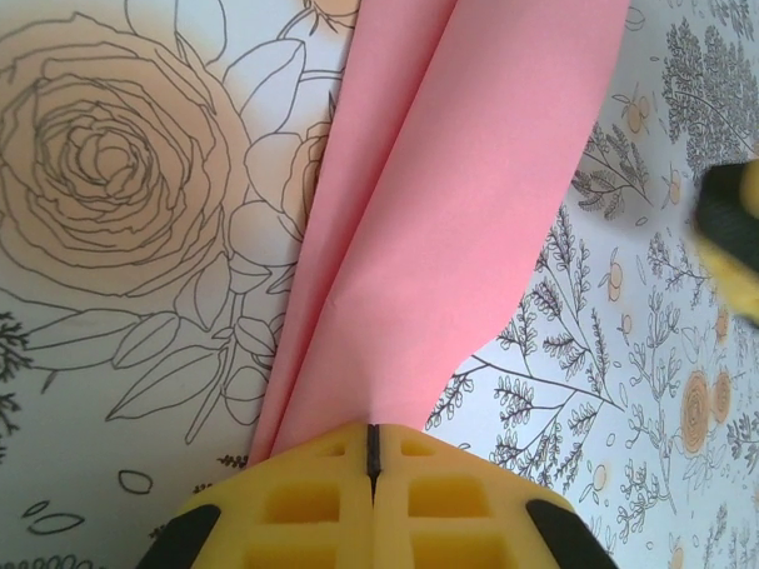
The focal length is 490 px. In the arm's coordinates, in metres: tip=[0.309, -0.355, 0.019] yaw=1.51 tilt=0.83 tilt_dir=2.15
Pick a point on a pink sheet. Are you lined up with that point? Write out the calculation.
Pink sheet: at (477, 78)
Spot straight below the gripper: (356, 441)
Gap right in the picture: about 0.018 m
Gap up in the picture: about 0.072 m
Picture right, in the arm's axes = (cos(yaw), sin(yaw)) = (cos(1.51), sin(1.51)) = (0.061, 0.998)
Picture up, in the arm's axes = (-sin(yaw), cos(yaw)) = (-0.998, 0.061)
Move = gap right * picture right + gap up * picture up = 0.018 * (0.061, 0.998) + 0.072 * (-0.998, 0.061) = (-0.071, 0.022) m
Target = tip + move = (0.309, -0.355) + (-0.071, 0.022) = (0.238, -0.333) m
Distance to move = sqrt((-0.071)^2 + 0.022^2) = 0.074 m
Lined up (within 0.02 m)? 0.074 >= 0.02, so no
